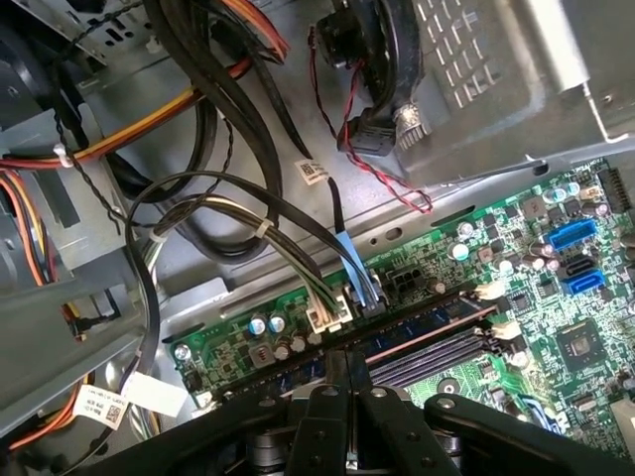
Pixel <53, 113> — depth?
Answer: Estimated at 0.151 m.
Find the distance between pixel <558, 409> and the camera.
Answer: Around 0.205 m.
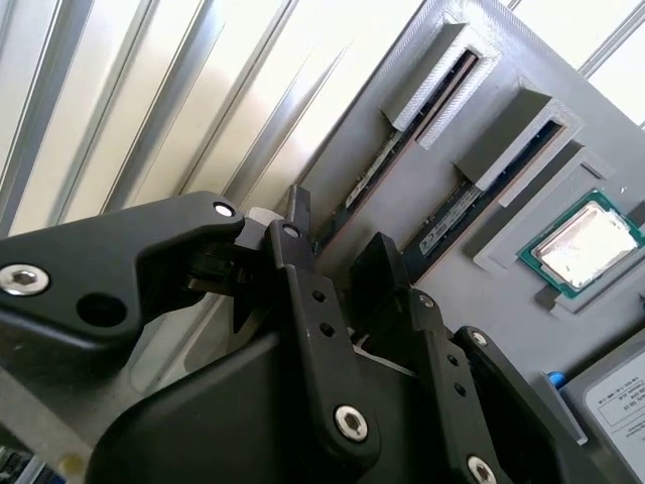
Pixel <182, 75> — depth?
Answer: Estimated at 0.146 m.
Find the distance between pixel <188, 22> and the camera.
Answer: Around 0.138 m.
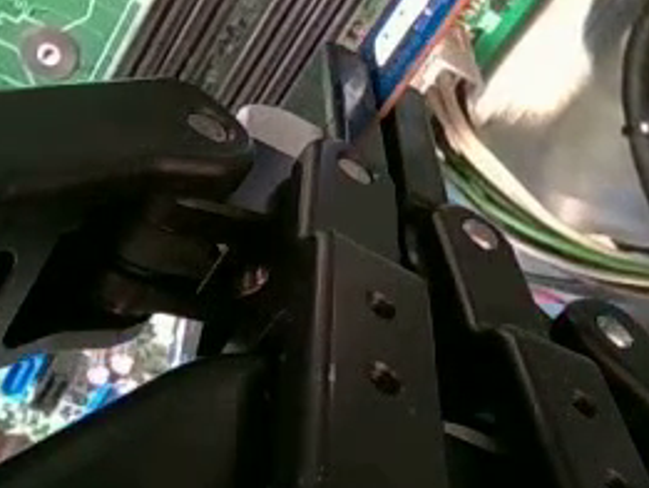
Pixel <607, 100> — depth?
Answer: Estimated at 0.220 m.
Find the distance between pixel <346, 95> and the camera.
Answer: Around 0.143 m.
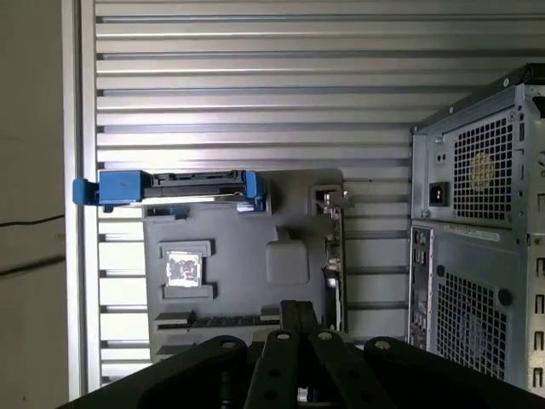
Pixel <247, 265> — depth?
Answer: Estimated at 0.361 m.
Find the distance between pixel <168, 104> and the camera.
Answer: Around 0.365 m.
